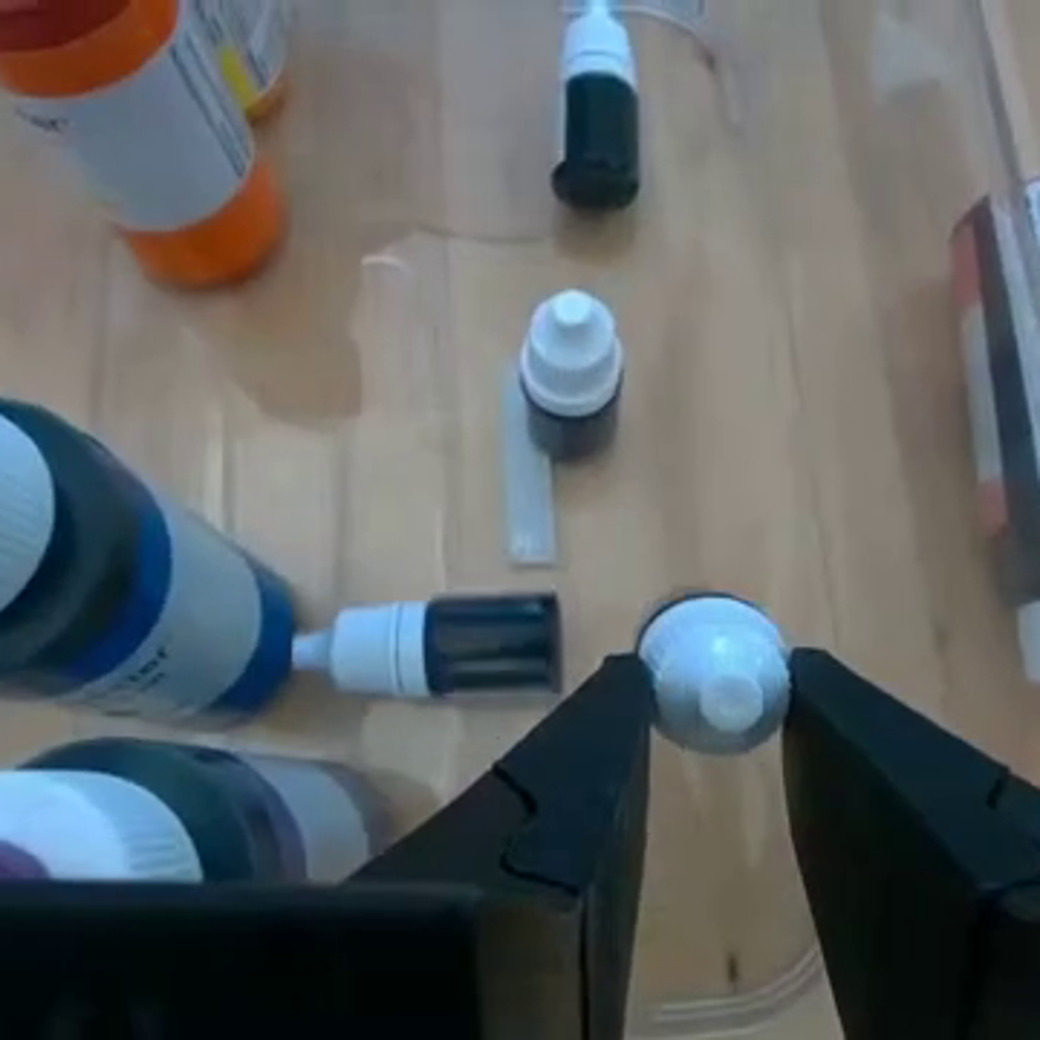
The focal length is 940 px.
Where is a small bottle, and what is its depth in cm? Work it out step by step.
Location: (570, 362)
Edge pixels: (521, 375), (622, 375)
Span in pixels = 622 - 521 = 101 px
Physical span ≈ 1.9 cm
Distance = focal length * physical span / span in pixels = 940 * 1.9 / 101 = 17.7 cm
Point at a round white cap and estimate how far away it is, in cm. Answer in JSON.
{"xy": [102, 833], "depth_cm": 7.9}
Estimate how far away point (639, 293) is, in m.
0.211
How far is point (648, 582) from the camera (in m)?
0.192
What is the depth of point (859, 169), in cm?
22.2
